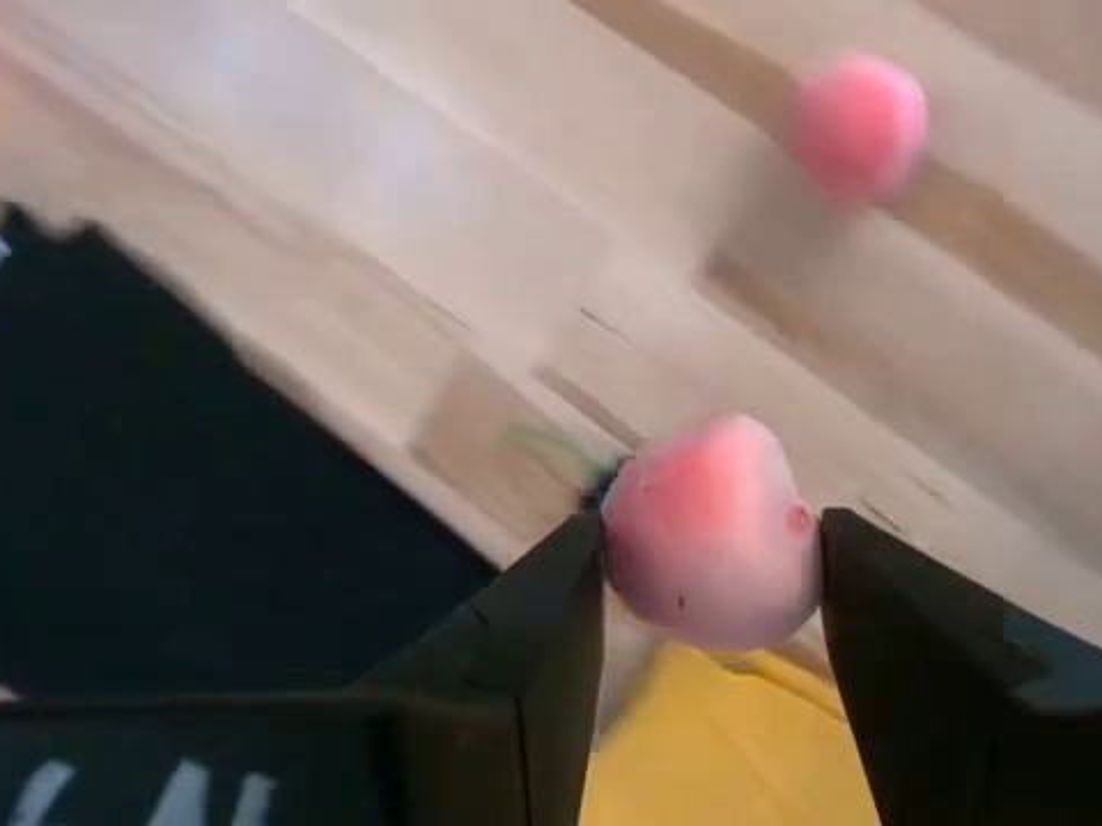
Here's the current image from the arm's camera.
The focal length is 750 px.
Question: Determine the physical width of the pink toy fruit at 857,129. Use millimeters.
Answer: It measures about 30 mm.

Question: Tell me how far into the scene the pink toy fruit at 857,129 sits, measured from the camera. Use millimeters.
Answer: Estimated at 163 mm.

